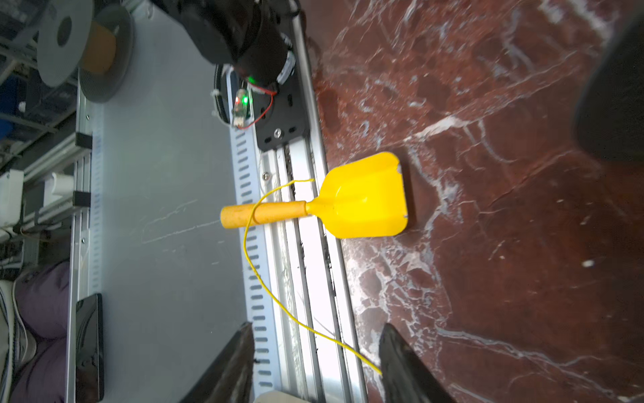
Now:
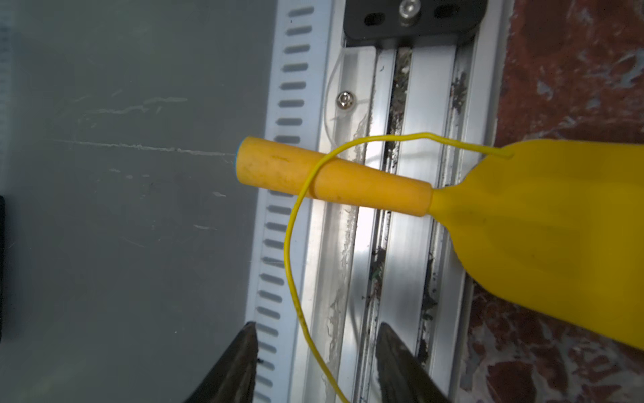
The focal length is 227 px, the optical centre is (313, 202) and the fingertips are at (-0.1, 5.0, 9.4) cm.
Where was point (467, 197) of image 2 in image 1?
[322, 200]
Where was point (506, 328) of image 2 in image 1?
[359, 255]
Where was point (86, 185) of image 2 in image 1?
[150, 264]
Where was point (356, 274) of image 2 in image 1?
[292, 257]
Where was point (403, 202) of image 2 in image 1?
[294, 211]
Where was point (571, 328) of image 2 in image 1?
[381, 243]
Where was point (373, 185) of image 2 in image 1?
[280, 208]
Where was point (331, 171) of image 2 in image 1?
[260, 208]
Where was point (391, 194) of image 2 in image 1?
[288, 210]
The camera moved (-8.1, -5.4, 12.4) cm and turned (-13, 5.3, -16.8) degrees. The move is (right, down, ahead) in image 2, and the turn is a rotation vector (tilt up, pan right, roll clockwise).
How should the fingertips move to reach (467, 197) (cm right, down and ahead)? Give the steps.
Match in image 1: (322, 200)
Lens distortion: small
Corrected for the turn = (322, 200) rotated by (13, -5.3, 16.8) degrees = (309, 148)
Shift in x = 309 - 467 = -158 px
Pixels from centre = 309 - 313 = -4 px
Depth = (focal length · move right - pixels from centre · move ahead) / shift = (227 · (-8.1) - (-4) · 12.4) / (-158) = (-1838.7 - (-49.6)) / (-158) = -1789.1 / (-158) = 11.3 cm
Right of the camera = (x - centre x) · depth / focal length = (467 - 313) · 11.3 / 227 = 7.7 cm
Down from the camera = (y - centre y) · depth / focal length = (197 - 202) · 11.3 / 227 = -0.2 cm
Offset = (right, down, depth) - fingertips = (7.7, -0.2, 11.3) - (-0.1, 5.0, 9.4) = (7.8, -5.2, 1.9) cm
Is that point where the fingertips would close? no
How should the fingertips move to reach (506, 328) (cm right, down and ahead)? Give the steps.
Match in image 1: (359, 255)
Lens distortion: small
Corrected for the turn = (359, 255) rotated by (13, -5.3, 16.8) degrees = (327, 210)
Shift in x = 327 - 506 = -179 px
Pixels from centre = 327 - 313 = 14 px
Depth = (focal length · move right - pixels from centre · move ahead) / shift = (227 · (-8.1) - 14 · 12.4) / (-179) = (-1838.7 - 173.6) / (-179) = -2012.3 / (-179) = 11.2 cm
Right of the camera ≈ 9.6 cm
Down from the camera ≈ 5.8 cm
Offset = (right, down, depth) - fingertips = (9.6, 5.8, 11.2) - (-0.1, 5.0, 9.4) = (9.7, 0.8, 1.8) cm
Is that point where the fingertips would close? no
